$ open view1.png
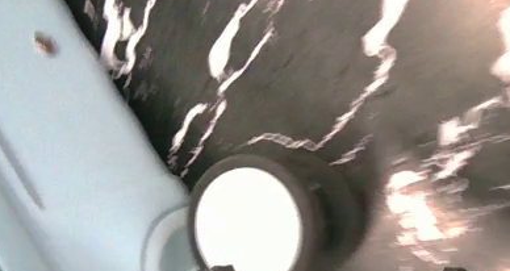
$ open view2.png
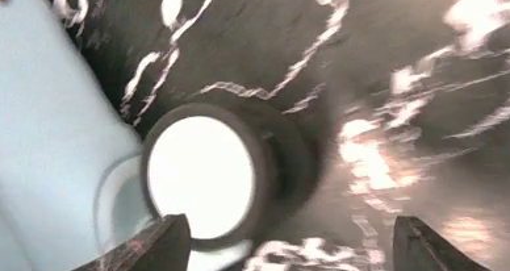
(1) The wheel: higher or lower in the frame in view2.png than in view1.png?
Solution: higher
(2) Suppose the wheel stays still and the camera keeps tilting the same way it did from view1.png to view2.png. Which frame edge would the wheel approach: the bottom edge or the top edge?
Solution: the top edge
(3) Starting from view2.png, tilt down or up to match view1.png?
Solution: up
